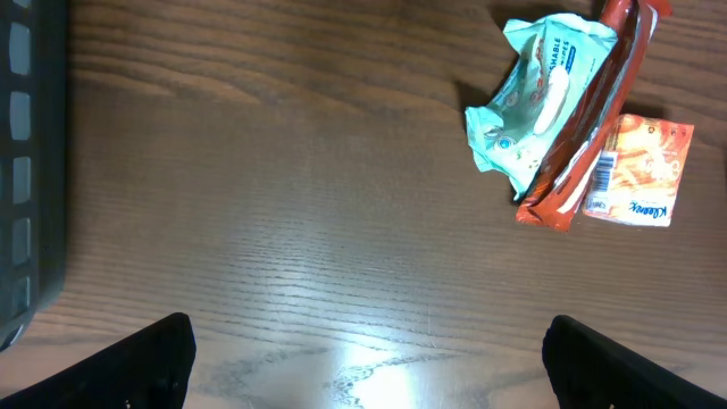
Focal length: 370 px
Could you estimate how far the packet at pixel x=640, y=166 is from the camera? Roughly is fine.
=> 250mm
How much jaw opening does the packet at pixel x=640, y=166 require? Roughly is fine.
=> 55mm
